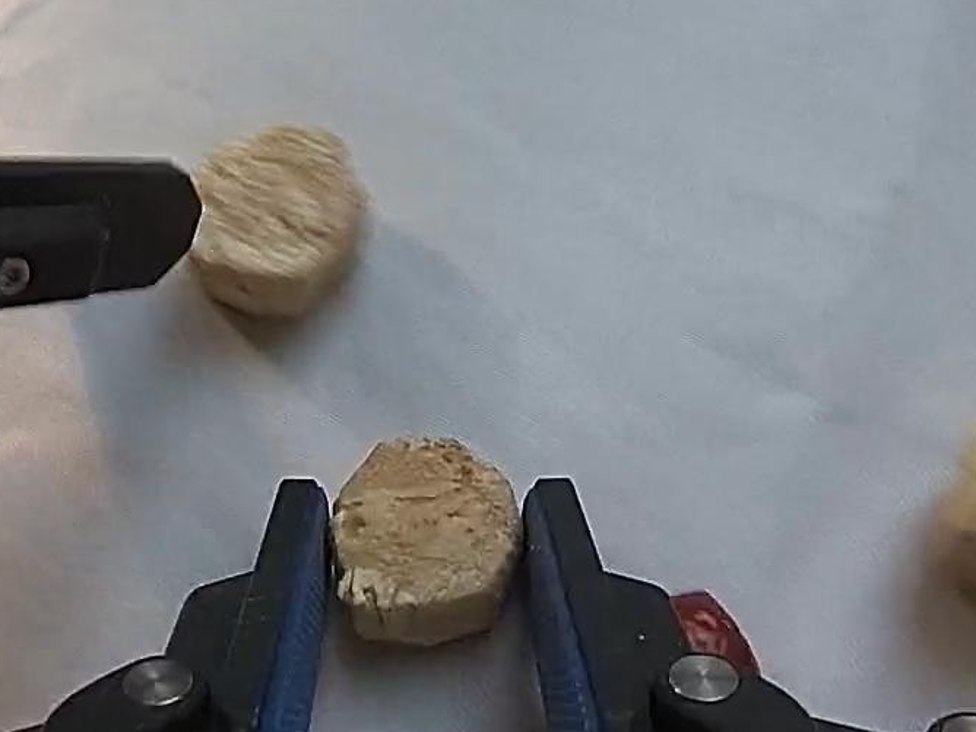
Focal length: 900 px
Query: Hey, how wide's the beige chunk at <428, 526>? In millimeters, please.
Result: 24 mm
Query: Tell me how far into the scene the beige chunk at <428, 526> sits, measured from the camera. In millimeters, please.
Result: 113 mm
